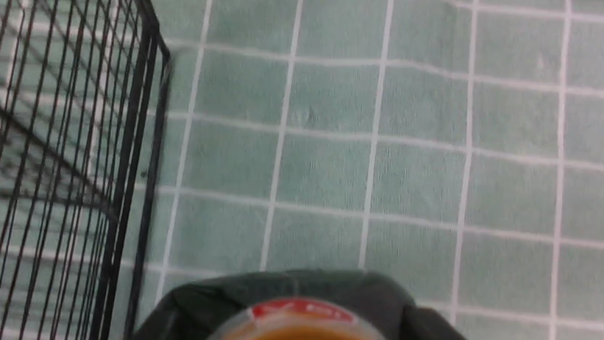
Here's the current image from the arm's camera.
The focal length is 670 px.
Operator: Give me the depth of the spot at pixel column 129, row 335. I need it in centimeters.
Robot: 32.3 cm
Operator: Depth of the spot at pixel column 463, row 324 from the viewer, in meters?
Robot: 0.335 m
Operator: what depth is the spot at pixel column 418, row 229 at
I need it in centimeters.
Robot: 33.9 cm
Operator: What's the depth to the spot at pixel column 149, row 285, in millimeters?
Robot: 330 mm
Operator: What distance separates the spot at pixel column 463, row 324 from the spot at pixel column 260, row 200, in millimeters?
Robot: 119 mm
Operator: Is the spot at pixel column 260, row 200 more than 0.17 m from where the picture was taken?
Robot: Yep
